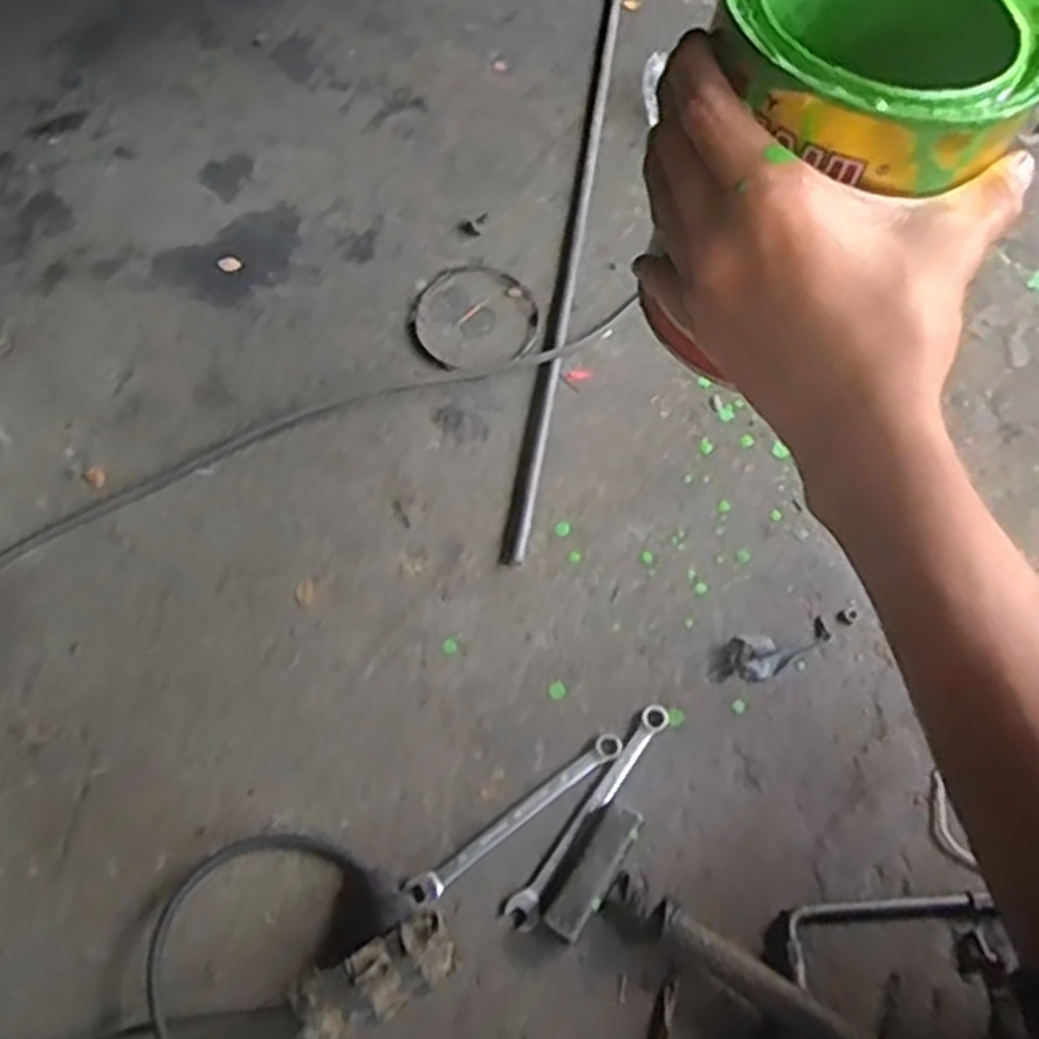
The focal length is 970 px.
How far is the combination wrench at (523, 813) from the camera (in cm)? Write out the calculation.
Opposite edges: (410, 900), (620, 739)
Real size across the view: about 16.2 cm
Size in pixels = sqrt((620 - 410)^2 + (900 - 739)^2) = 265 px
Depth = focal length * real size / size in pixels = 970 * 16.2 / 265 = 59.3 cm
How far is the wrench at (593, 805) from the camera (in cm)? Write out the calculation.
Opposite edges: (666, 710), (513, 922)
Real size across the view: about 16.3 cm
Size in pixels = sqrt((666 - 513)^2 + (922 - 710)^2) = 261 px
Depth = focal length * real size / size in pixels = 970 * 16.3 / 261 = 60.6 cm
